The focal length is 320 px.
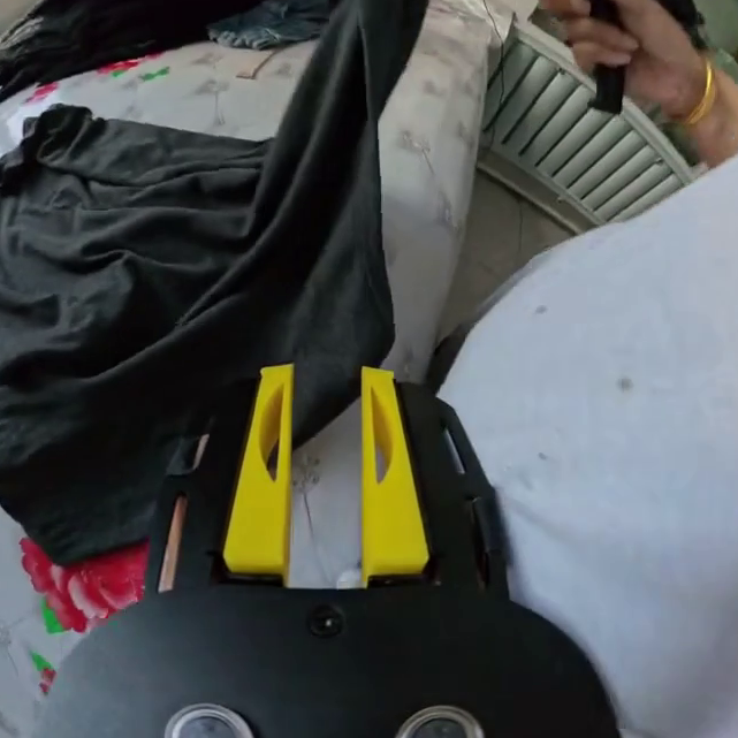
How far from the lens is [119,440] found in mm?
166

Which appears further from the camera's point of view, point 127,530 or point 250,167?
point 250,167

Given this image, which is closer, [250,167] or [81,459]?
[81,459]

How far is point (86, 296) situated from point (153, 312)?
0.061 metres

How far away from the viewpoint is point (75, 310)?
6.76 inches

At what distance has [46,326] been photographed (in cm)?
16.4

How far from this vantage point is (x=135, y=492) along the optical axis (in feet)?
0.527

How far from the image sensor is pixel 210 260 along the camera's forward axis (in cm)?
21.4

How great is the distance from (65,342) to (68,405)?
0.046 m

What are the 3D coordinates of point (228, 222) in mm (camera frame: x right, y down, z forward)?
(-108, -116, 223)

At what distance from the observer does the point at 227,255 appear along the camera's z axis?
22.0 cm

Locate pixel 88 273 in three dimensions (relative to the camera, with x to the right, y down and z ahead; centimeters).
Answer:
(-22.0, -7.7, 18.7)

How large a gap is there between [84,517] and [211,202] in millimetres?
264

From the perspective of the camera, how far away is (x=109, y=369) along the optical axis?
0.176 m

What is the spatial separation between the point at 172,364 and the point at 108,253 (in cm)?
11.6

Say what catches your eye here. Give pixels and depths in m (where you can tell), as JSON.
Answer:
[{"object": "dark gray long sleeve", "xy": [123, 269], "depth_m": 0.186}, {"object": "radiator", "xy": [572, 153]}]

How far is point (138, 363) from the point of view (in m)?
0.171

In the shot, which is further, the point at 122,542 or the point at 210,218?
the point at 210,218
